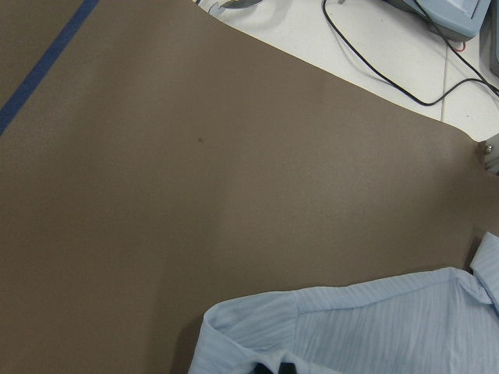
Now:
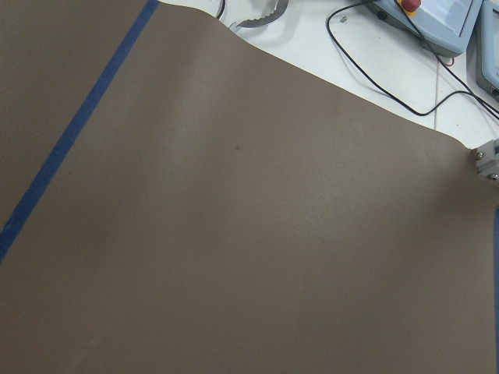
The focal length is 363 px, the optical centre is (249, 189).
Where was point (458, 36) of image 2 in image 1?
[470, 18]
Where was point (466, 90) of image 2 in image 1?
[478, 78]
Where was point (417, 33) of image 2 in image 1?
[424, 15]
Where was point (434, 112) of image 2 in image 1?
[441, 102]
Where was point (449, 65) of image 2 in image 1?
[460, 51]
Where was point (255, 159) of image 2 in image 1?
[220, 153]
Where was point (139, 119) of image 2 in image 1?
[83, 107]
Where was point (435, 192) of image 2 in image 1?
[434, 191]
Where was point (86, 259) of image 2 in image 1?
[6, 270]
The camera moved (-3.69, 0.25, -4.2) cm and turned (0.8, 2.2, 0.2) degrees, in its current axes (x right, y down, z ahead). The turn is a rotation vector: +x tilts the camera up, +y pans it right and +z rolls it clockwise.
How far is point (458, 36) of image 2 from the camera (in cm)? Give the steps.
Same point in image 1: (470, 18)
Lens distortion: small
Without the rotation = (470, 18) rotated by (-0.8, -2.2, -0.2) degrees = (449, 27)
Parallax in x = 449 − 458 = -9 px, too small to triangulate
Depth ≈ 61.2 cm
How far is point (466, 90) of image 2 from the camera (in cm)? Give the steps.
Same point in image 1: (478, 78)
Lens distortion: small
Without the rotation = (478, 78) rotated by (-0.8, -2.2, -0.2) degrees = (458, 85)
Parallax in x = 458 − 466 = -8 px, too small to triangulate
Depth ≈ 61.3 cm
